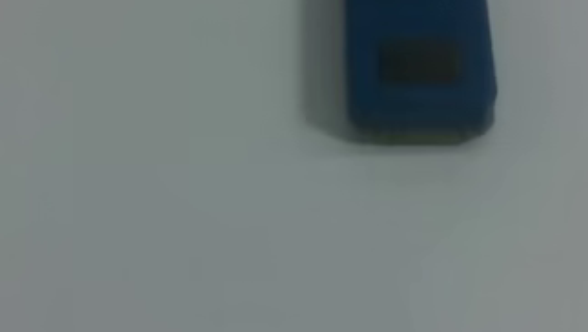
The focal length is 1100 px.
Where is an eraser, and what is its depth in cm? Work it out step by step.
Pixel: (415, 13)
Edges: (344, 17), (487, 11)
Size in pixels = √((487 - 344)² + (17 - 11)²) = 143 px
Physical size ≈ 5.5 cm
Distance = focal length · physical size / size in pixels = 1100 · 5.5 / 143 = 42.3 cm
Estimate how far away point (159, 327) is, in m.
0.374
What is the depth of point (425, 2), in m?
0.418
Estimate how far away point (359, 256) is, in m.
0.388
